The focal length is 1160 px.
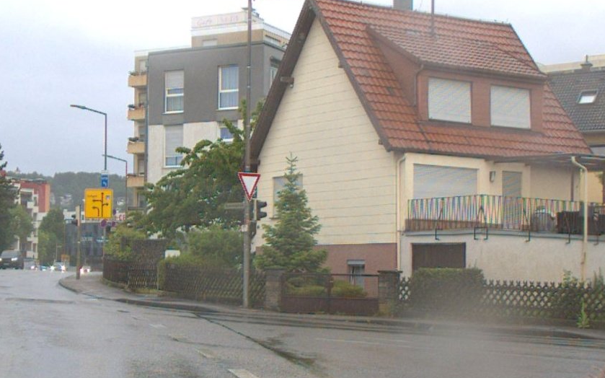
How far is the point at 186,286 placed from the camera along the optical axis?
34348 mm

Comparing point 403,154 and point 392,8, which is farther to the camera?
point 392,8

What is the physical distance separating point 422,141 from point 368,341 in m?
13.8

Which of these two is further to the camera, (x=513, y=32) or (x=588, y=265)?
(x=513, y=32)

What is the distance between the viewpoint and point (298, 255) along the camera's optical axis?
3202 centimetres

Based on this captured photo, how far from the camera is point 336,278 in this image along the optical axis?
3256cm

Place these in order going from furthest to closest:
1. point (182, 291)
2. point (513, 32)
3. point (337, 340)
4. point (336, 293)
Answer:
point (513, 32)
point (182, 291)
point (336, 293)
point (337, 340)

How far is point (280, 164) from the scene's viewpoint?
38.2 metres

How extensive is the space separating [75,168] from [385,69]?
98.3ft

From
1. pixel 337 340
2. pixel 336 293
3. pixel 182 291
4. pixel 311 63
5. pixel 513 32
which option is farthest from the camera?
pixel 513 32

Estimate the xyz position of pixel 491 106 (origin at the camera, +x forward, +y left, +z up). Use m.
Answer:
(36.14, -5.67, 2.35)

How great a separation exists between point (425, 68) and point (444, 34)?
436cm

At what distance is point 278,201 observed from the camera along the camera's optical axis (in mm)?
38298

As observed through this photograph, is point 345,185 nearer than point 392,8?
Yes

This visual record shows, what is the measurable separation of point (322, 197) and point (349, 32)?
4.85 m

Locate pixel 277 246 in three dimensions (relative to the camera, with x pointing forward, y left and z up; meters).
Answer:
(32.74, 0.68, -1.53)

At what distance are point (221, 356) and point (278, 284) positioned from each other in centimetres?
1438

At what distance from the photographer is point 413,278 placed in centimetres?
2964

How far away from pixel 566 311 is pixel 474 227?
13.5ft

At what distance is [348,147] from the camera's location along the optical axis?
35.3 m

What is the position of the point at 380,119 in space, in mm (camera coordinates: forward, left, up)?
(33510, -2184, 1869)

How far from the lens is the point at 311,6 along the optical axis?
36446mm

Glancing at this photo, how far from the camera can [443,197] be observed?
34.1 metres
